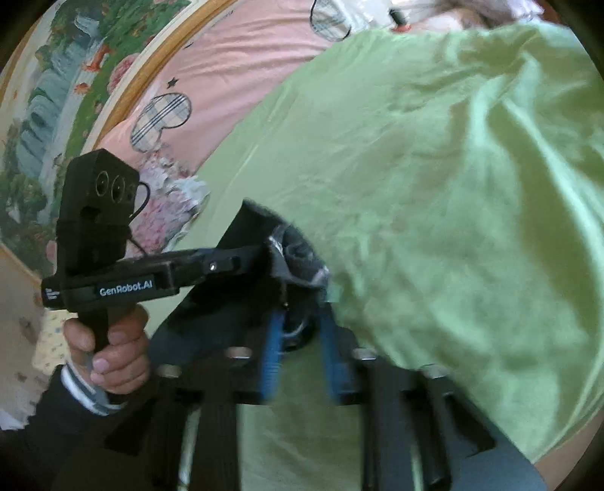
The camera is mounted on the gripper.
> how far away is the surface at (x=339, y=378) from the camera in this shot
6.8 centimetres.
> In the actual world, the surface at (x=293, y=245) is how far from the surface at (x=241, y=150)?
45.8 centimetres.
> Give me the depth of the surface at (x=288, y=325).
10.9 centimetres.
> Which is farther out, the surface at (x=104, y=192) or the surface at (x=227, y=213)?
The surface at (x=227, y=213).
